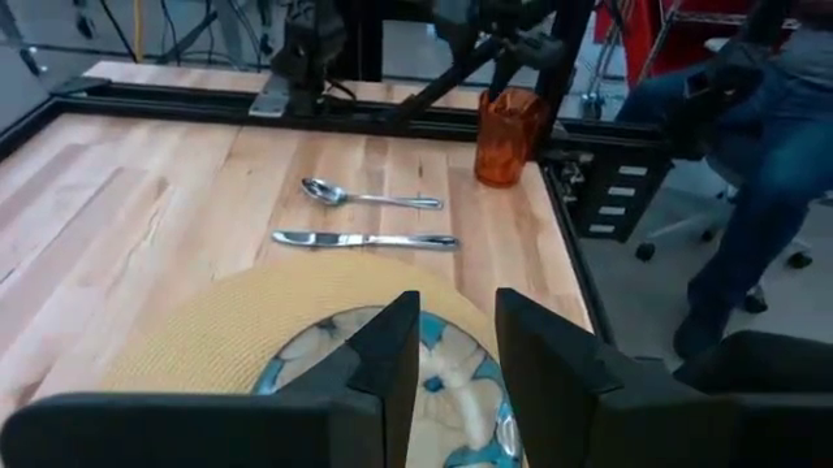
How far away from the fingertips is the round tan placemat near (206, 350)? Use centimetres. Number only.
34.7
